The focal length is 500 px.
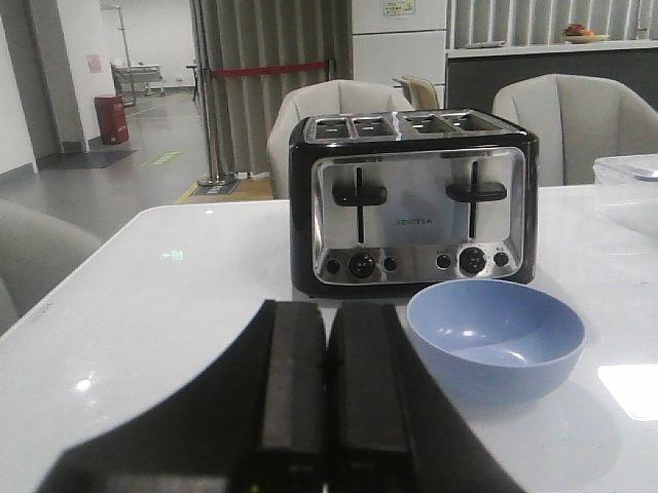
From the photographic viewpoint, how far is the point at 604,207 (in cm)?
78.7

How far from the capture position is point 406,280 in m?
0.526

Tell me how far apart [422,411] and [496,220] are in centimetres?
46.7

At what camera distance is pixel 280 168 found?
140.5cm

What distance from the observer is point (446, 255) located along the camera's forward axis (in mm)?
526

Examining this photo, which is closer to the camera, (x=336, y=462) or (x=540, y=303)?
(x=336, y=462)

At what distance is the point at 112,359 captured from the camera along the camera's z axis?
18.60 inches

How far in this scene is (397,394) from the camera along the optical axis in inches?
3.23

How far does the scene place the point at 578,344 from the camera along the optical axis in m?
0.364

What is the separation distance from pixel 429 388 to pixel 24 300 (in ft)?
2.436

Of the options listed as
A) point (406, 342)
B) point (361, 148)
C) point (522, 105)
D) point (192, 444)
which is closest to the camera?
point (192, 444)

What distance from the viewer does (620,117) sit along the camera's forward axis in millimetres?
1329

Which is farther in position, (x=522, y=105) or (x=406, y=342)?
(x=522, y=105)

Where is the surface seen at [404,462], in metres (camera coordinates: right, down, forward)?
(0.010, 0.032, 0.068)

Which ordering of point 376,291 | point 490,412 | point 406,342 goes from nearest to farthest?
1. point 406,342
2. point 490,412
3. point 376,291

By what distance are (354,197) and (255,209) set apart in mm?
431

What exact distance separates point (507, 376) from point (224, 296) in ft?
1.121

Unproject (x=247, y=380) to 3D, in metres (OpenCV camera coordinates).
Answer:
(-0.014, 0.026, 0.084)

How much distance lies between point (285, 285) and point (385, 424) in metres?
0.535

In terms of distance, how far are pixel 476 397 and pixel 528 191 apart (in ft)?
0.759

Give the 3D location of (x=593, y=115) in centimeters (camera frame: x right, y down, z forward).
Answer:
(70.0, -28.7, 134.9)

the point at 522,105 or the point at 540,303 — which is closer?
the point at 540,303

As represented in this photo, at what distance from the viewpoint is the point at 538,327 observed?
0.437 metres
